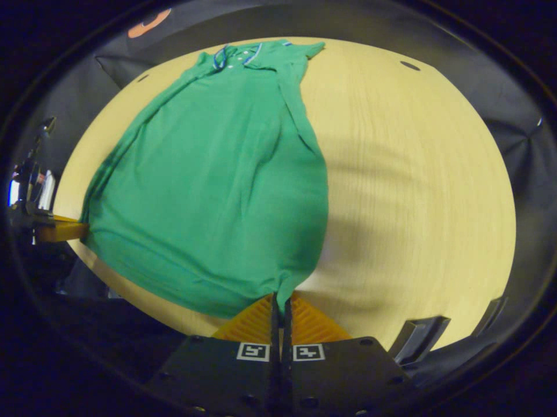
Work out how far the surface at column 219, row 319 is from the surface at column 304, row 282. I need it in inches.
3.5
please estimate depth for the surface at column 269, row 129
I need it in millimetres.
172
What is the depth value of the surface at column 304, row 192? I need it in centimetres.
15.3
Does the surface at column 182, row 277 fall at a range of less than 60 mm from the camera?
no
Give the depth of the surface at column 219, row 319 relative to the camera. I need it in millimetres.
136
